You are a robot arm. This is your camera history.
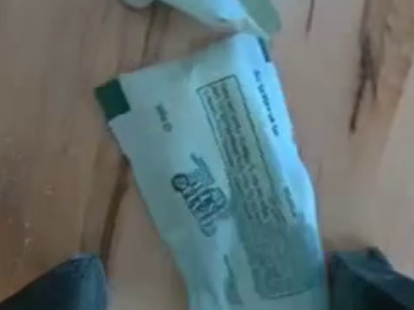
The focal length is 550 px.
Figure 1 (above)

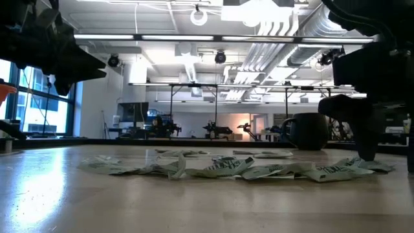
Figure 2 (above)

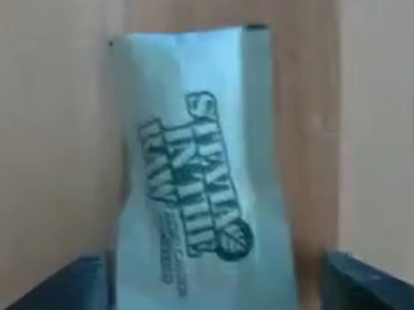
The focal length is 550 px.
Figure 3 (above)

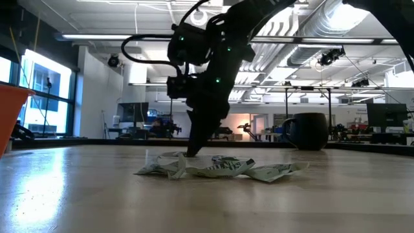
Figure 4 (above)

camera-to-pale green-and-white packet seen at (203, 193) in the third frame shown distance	4.1 inches
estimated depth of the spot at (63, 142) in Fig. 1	4.1 inches
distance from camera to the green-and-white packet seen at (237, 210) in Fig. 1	4.1 inches
